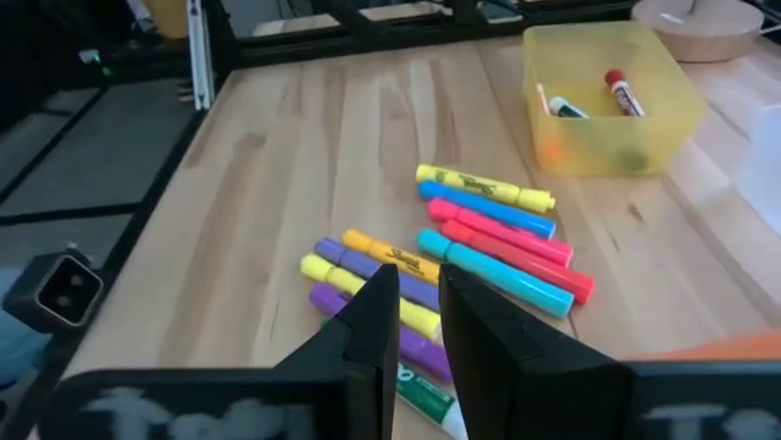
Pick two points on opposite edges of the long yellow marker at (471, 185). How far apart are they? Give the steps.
Real span ≈ 12.4 cm
Endpoints: (416, 173), (554, 204)
Apparent span = √((554 - 416)² + (204 - 173)²) = 141 px
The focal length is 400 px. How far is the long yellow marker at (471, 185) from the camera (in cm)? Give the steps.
Depth = focal length · real span / apparent span = 400 · 12.4 / 141 = 35.2 cm
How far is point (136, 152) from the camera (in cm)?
220.2
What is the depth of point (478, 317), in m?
0.07
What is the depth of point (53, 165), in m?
2.21
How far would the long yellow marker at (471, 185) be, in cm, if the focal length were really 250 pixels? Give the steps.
Depth = focal length · real span / apparent span = 250 · 12.4 / 141 = 22.0 cm
